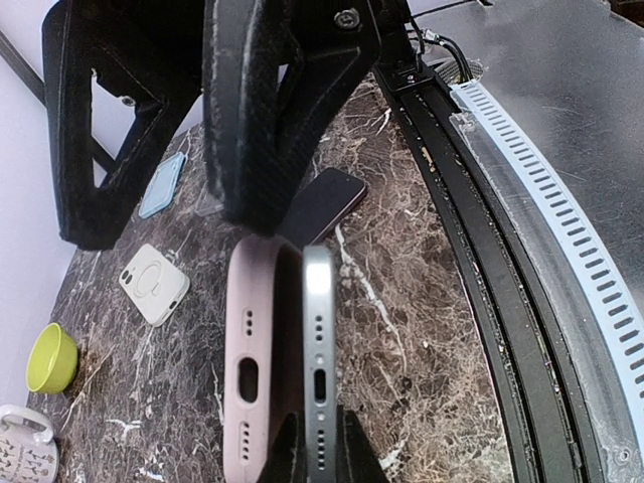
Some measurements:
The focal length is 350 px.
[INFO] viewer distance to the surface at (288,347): 0.084 metres.
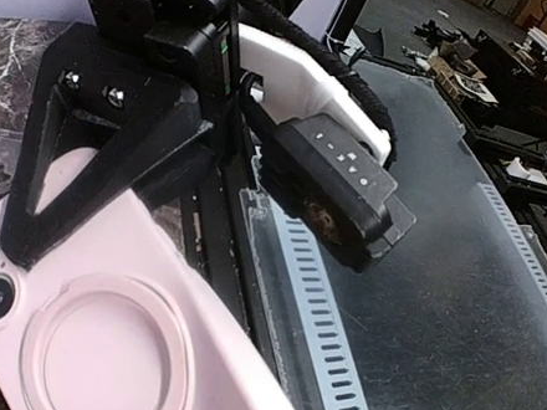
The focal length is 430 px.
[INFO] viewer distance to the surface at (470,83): 2.896 metres.
